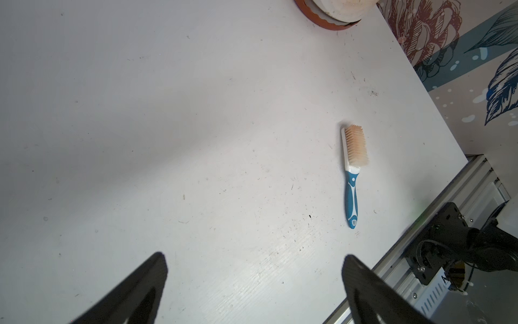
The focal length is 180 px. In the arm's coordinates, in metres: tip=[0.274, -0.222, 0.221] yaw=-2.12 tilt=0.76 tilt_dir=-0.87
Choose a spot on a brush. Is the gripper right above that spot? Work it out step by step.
Brush: at (353, 137)
Going straight down, the gripper lands at: (218, 224)
Offset right in the picture: about 0.255 m
Offset up in the picture: about 0.150 m
Picture right, in the arm's axes = (cos(yaw), sin(yaw)) = (cos(-2.12), sin(-2.12)) = (-0.522, -0.853)
Picture up, in the arm's axes = (-sin(yaw), cos(yaw)) = (0.853, -0.522)
Move = offset right * picture right + offset up * picture up = 0.255 * (-0.522, -0.853) + 0.150 * (0.853, -0.522) = (-0.005, -0.296) m
Target = tip + move = (0.274, -0.222) + (-0.005, -0.296) = (0.269, -0.518) m
Distance to move = sqrt((-0.005)^2 + (-0.296)^2) = 0.296 m
Lined up (within 0.02 m)? 0.296 >= 0.02, so no
